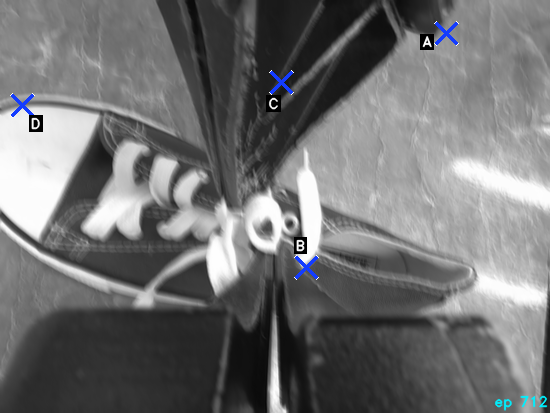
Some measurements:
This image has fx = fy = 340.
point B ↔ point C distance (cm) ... 10.9
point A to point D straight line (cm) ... 32.1
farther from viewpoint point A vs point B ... point A
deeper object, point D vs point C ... point D
